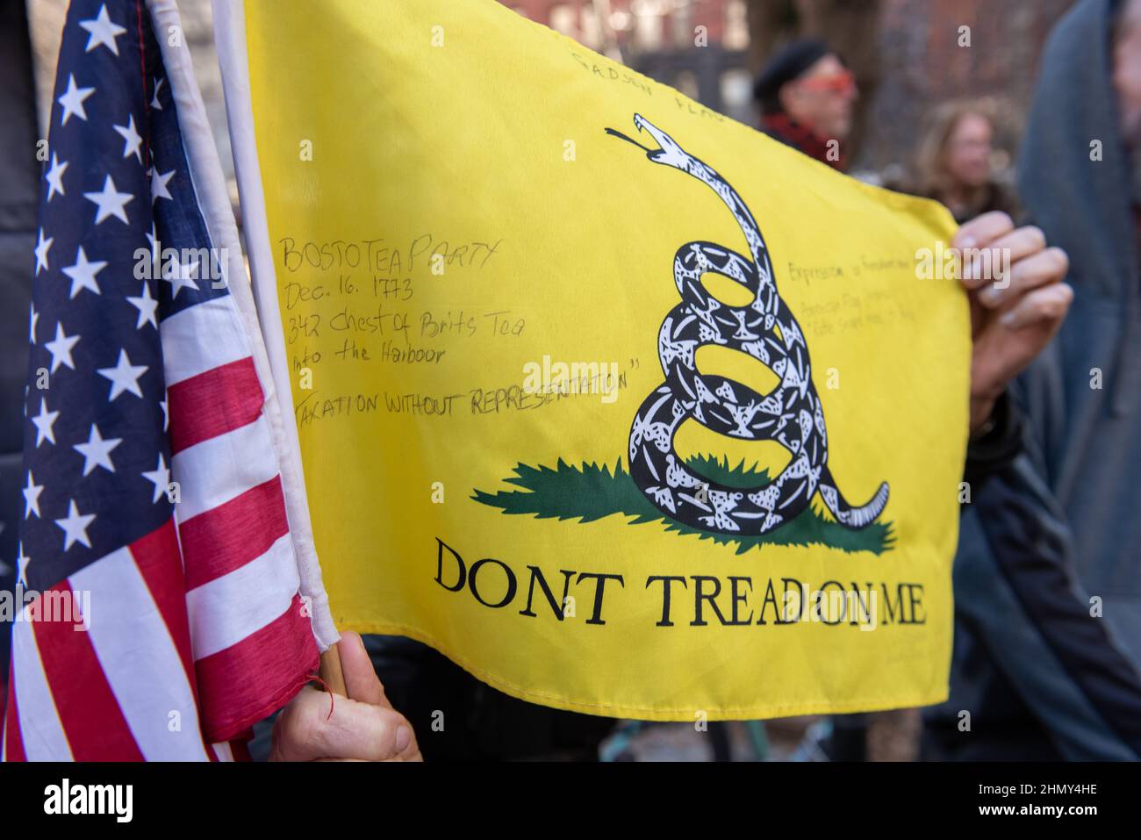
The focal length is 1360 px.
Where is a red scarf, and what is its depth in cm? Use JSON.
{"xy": [802, 140], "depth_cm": 254.7}
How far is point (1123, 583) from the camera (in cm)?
182.9
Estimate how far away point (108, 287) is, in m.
1.103
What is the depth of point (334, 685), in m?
1.169
